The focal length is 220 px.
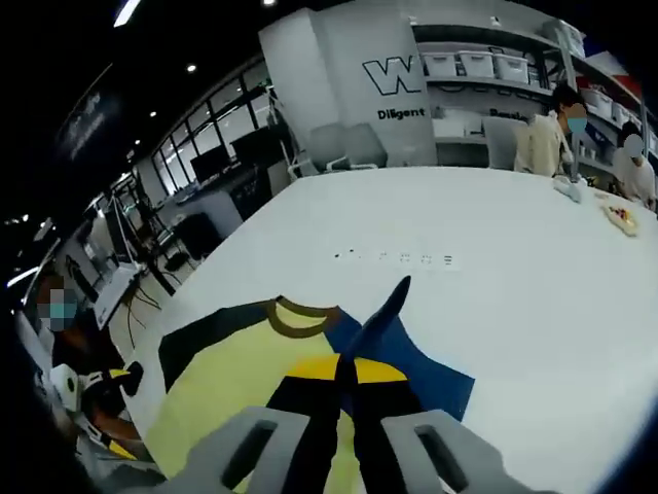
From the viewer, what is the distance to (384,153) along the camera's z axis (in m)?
1.876

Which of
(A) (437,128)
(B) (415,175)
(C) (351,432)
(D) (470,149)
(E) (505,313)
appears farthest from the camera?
(D) (470,149)

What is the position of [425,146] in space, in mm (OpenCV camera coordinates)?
(940, -1256, 2082)

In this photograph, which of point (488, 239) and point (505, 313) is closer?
point (505, 313)

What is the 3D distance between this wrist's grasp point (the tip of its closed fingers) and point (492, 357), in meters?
0.222

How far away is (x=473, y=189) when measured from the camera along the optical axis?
56.7 cm

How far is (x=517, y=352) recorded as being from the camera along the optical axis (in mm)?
202

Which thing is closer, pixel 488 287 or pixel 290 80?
pixel 488 287

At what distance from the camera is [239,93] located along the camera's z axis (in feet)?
8.554

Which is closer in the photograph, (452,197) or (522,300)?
(522,300)

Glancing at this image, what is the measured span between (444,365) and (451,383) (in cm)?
3.0

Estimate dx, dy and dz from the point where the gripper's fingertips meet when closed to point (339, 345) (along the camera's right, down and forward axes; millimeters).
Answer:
(-14, 70, 168)

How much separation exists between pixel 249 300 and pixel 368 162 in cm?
177.4

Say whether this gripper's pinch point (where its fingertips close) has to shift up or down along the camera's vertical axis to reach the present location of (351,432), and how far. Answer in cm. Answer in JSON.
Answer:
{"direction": "down", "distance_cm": 14.7}

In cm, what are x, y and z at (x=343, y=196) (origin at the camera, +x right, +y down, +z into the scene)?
(0.8, -21.4, 72.7)

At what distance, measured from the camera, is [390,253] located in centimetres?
43.1

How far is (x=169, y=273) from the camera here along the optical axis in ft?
8.087

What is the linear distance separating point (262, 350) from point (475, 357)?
0.318m

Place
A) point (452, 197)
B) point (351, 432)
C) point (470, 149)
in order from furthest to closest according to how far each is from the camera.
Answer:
point (470, 149)
point (452, 197)
point (351, 432)

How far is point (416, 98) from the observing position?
69.59 inches

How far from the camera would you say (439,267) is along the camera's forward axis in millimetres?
368

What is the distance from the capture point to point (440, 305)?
12.10 inches

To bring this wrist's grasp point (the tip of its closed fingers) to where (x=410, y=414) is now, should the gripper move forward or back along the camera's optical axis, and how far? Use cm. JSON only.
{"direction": "back", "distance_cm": 7.2}

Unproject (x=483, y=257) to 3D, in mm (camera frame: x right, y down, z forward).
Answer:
(273, -1, 353)

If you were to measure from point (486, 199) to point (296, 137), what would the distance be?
225.6 cm

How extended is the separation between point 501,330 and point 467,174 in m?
0.647

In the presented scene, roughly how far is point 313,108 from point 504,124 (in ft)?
6.107
